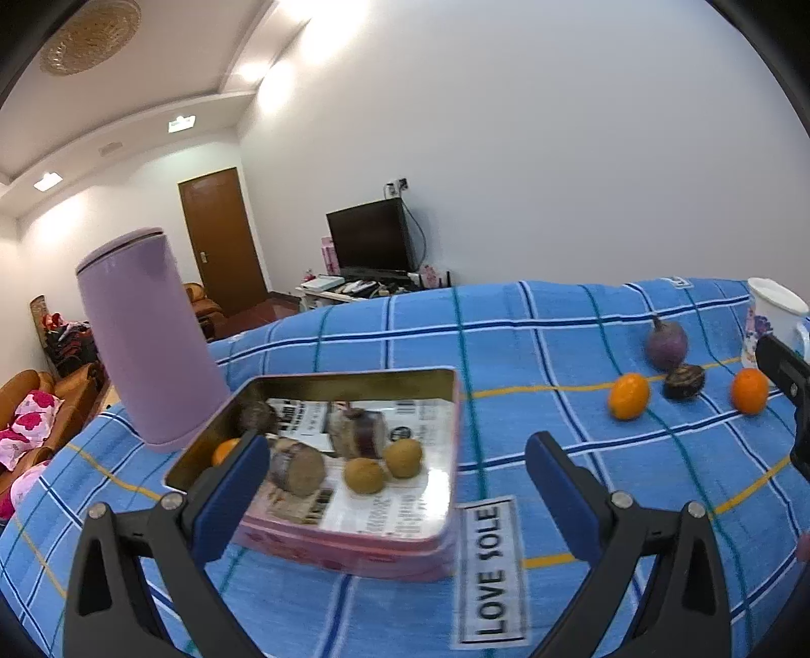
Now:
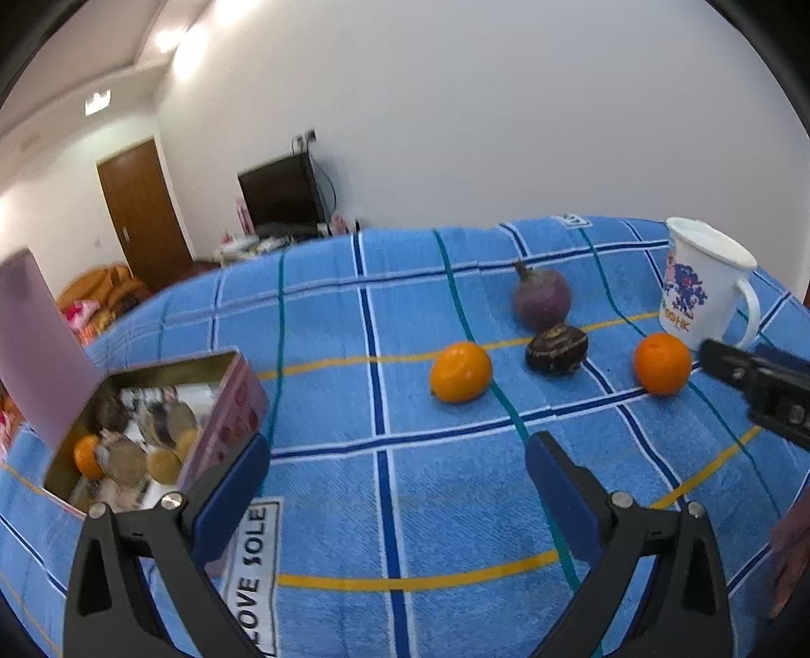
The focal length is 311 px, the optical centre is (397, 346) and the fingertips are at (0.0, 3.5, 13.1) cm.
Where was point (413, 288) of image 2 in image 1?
[574, 332]
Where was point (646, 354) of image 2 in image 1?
[741, 382]
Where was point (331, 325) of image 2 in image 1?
[511, 357]
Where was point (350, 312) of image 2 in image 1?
[526, 347]
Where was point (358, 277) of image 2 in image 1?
[530, 319]
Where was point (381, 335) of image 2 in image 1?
[555, 369]
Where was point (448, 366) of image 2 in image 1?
[622, 392]
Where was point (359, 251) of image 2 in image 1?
[528, 297]
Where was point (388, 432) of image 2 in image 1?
[590, 440]
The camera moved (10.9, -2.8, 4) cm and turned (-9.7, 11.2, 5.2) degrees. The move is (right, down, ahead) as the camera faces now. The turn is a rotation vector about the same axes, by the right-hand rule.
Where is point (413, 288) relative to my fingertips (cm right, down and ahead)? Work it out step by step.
In image 1: (574, 332)
Lens distortion: too large to triangulate
Estimated depth: about 27.1 cm
Right of the camera = (x - centre x) * depth / focal length = (413 - 397) * 27.1 / 311 = 1.4 cm
Down from the camera = (y - centre y) * depth / focal length = (288 - 346) * 27.1 / 311 = -5.1 cm
Offset = (right, down, depth) - fingertips = (1.4, -5.1, 27.1) - (0.0, 3.5, 13.1) = (1.4, -8.6, 14.0) cm
Between the fingers? no
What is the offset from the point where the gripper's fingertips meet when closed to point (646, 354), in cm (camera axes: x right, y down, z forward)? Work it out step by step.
In image 1: (741, 382)
Lens distortion: too large to triangulate
Estimated depth: about 16.2 cm
Right of the camera: about 17.1 cm
Down from the camera: about 0.6 cm
Offset = (right, down, depth) - fingertips = (17.1, 0.6, 16.2) - (0.0, 3.5, 13.1) = (17.1, -2.9, 3.1) cm
Between the fingers? no
